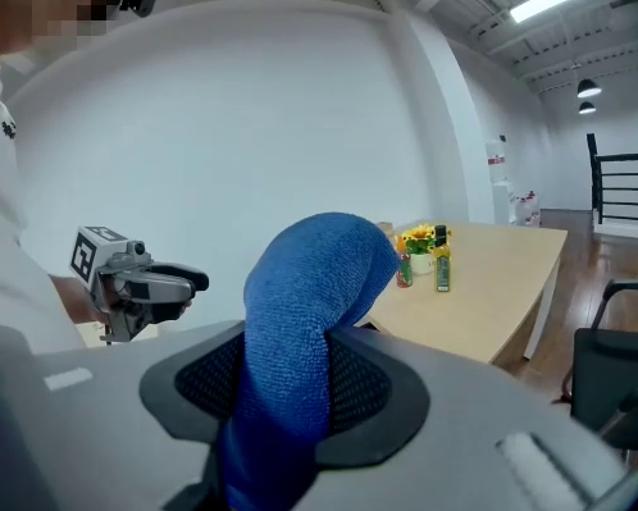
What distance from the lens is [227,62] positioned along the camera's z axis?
737 mm

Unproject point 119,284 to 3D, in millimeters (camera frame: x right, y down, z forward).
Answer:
(-221, 43, 152)

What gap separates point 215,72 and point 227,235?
39.80 inches

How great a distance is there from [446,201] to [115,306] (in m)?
1.983

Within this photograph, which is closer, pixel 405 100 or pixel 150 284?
pixel 150 284

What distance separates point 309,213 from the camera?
1139 mm

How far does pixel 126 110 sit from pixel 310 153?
1.180m

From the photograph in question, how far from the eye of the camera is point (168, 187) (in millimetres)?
806

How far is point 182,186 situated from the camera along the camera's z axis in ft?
2.742

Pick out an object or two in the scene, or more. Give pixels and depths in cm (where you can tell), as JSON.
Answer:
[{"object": "yellow bottle", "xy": [440, 273], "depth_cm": 57.9}, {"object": "folded hump", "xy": [309, 314]}]

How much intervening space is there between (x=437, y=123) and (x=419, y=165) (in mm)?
395

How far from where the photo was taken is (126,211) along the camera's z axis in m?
0.735

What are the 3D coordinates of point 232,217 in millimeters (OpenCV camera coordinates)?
(-472, -205, 973)

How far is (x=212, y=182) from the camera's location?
892mm

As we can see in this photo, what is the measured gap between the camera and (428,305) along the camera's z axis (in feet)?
1.835

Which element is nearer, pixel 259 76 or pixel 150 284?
pixel 150 284

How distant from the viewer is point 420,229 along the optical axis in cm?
73.7

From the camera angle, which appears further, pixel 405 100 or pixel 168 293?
pixel 405 100
